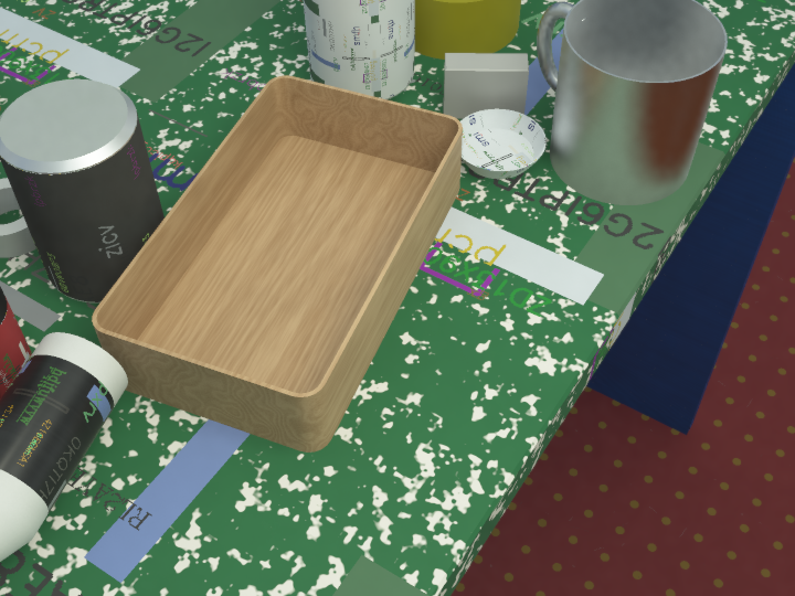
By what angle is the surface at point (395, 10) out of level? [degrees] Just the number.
90

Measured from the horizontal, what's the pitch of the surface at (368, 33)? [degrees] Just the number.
90

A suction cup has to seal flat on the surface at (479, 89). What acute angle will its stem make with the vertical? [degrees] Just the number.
90

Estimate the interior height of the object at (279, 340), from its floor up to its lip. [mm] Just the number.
48

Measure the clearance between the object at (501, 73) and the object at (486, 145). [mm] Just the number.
6

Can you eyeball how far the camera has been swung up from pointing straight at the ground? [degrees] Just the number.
40

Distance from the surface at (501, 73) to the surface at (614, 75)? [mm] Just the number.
111

